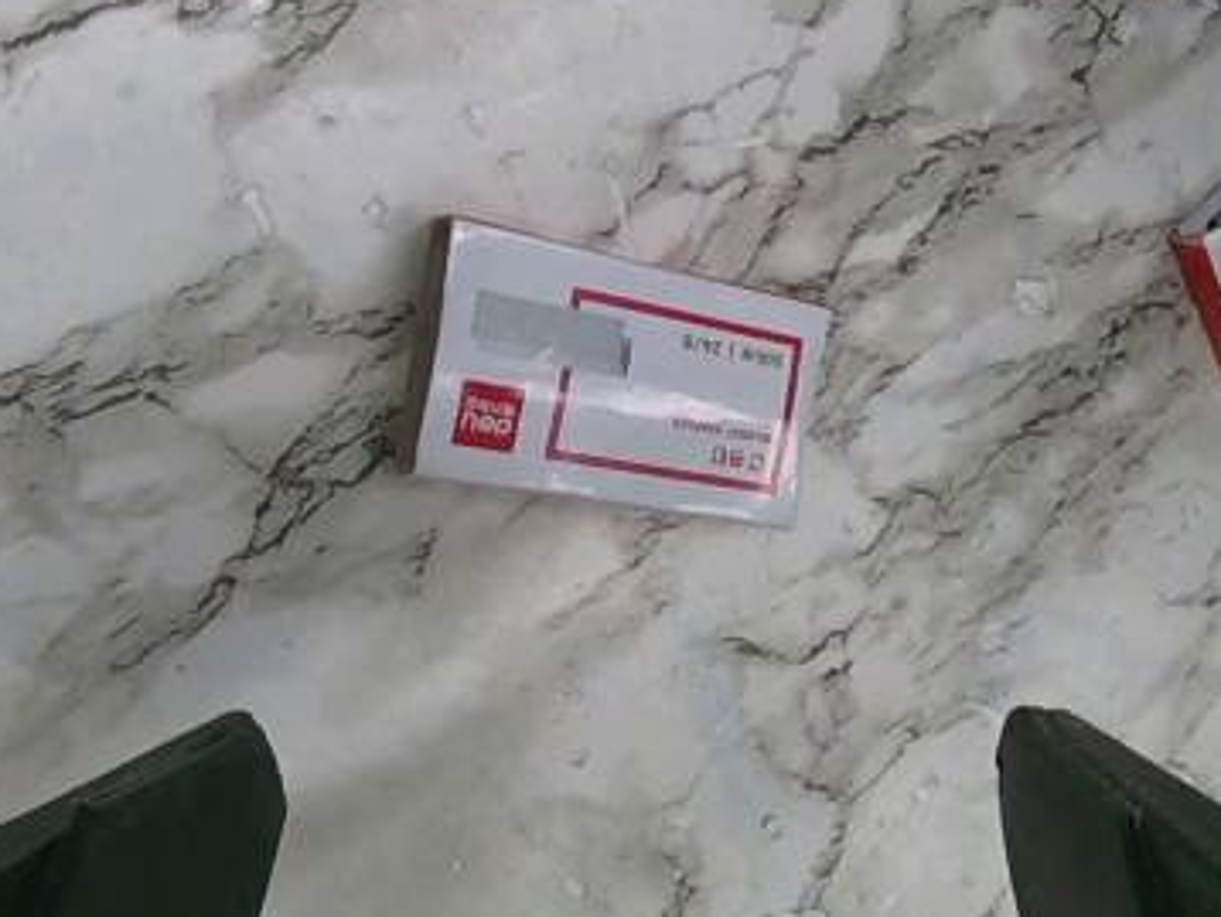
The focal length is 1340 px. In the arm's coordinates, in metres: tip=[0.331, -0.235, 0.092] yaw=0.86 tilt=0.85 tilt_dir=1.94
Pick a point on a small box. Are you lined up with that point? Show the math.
Small box: pixel (578, 369)
Where the gripper would land if it went straight down: (430, 625)
Gap right in the image ≈ 0.020 m
Gap up in the image ≈ 0.041 m
Image right, in the arm's axes = (cos(yaw), sin(yaw)) = (cos(0.86), sin(0.86)) = (0.652, 0.758)
Image up, in the arm's axes = (-sin(yaw), cos(yaw)) = (-0.758, 0.652)
Move = gap right · image right + gap up · image up = 0.020 · (0.652, 0.758) + 0.041 · (-0.758, 0.652) = (-0.018, 0.042) m
Goal = tip + move = (0.331, -0.235) + (-0.018, 0.042) = (0.313, -0.193) m
Length of the move = √((-0.018)² + 0.042²) = 0.046 m
Lined up (within 0.02 m)? 0.046 ≥ 0.02, so no
